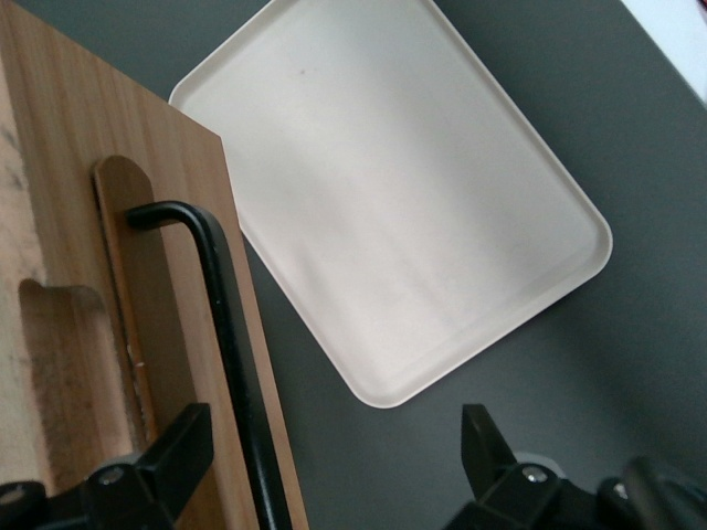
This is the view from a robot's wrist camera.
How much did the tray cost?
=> The photo doesn't show its price, so I can't tell.
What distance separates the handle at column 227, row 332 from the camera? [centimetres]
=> 14.7
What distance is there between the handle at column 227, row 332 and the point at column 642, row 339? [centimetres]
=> 37.0
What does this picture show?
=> A pale, shallow tray with rounded corners lies on a dark grey surface beside a wooden object with a curved black handle, with black gripper parts at the bottom edge.
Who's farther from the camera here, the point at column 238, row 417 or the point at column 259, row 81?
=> point at column 259, row 81
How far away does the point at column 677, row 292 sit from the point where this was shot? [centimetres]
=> 36.3
